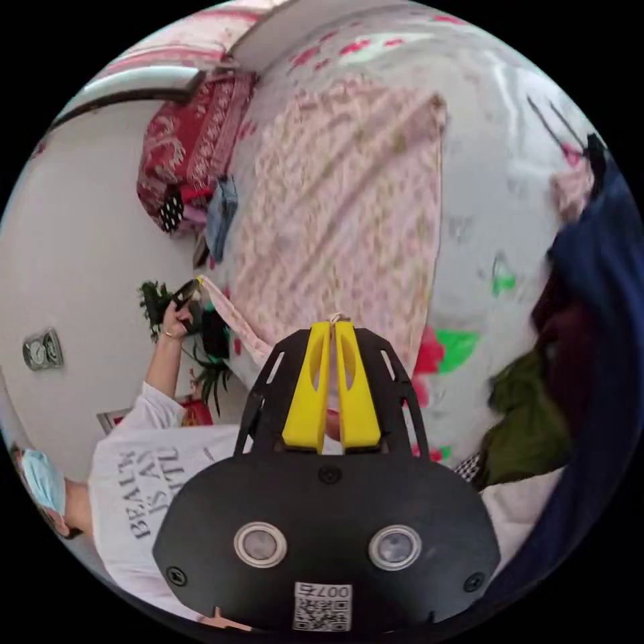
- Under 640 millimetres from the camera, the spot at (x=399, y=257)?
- yes
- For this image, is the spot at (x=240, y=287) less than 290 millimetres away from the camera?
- no
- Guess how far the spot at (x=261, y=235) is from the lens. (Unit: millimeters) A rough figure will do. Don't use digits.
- five hundred sixty-nine millimetres
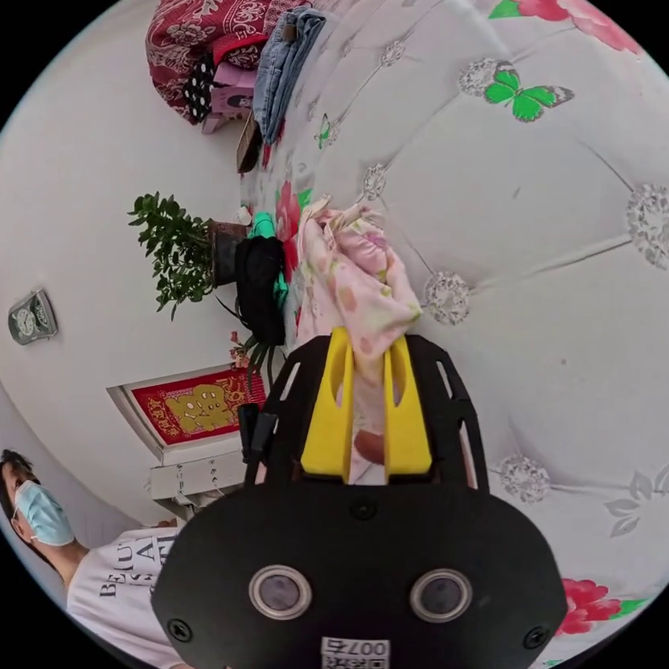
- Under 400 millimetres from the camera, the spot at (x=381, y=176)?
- yes
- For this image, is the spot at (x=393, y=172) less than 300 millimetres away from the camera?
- yes
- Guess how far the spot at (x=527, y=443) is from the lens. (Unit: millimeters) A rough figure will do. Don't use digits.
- eighty-five millimetres
